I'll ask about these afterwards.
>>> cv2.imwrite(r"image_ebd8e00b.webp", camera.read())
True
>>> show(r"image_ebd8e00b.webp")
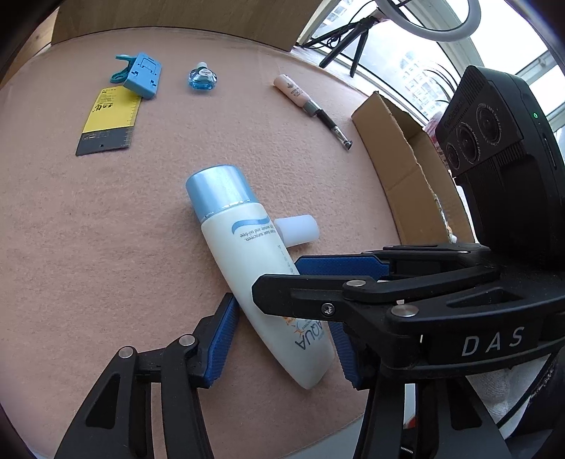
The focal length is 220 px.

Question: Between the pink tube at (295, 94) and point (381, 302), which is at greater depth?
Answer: pink tube at (295, 94)

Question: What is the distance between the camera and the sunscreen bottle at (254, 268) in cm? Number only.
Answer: 11

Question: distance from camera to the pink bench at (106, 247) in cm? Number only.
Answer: 10

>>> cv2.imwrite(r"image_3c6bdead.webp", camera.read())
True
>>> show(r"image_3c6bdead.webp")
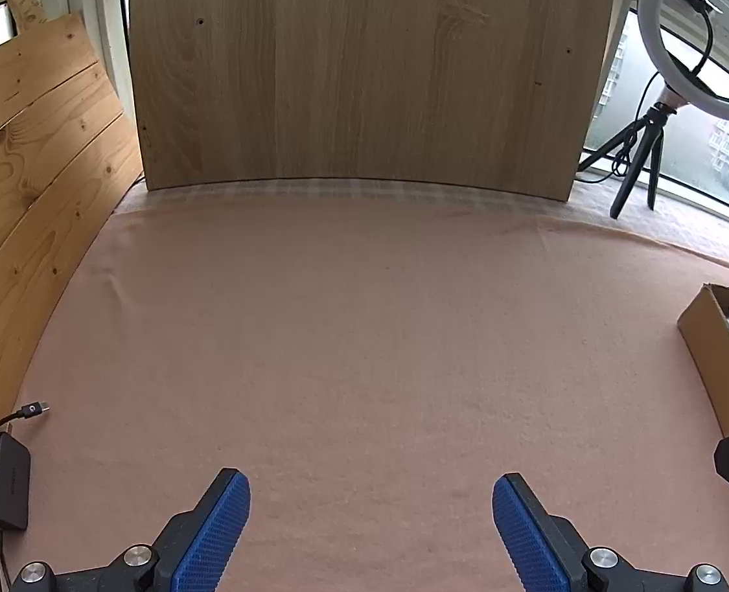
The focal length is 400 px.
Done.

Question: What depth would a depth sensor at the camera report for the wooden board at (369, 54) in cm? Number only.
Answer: 38

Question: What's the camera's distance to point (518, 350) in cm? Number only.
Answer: 31

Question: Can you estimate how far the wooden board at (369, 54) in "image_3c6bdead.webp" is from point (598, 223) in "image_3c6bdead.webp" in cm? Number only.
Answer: 36

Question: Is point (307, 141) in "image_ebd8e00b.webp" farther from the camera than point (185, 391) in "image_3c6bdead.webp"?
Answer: no

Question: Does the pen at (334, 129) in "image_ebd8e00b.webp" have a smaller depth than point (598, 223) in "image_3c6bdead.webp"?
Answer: yes

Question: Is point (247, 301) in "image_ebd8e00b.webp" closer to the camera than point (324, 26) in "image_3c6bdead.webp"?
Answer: yes

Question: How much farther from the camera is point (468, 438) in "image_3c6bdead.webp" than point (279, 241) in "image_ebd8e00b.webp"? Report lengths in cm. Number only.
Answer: 13

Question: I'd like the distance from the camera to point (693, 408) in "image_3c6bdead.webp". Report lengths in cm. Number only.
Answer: 27

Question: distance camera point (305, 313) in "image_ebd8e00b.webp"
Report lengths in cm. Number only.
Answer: 8

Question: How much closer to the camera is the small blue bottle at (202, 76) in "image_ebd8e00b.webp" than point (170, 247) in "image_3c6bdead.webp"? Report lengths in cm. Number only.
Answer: 21

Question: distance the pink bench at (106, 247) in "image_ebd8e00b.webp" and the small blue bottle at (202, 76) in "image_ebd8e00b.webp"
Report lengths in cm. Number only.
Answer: 18

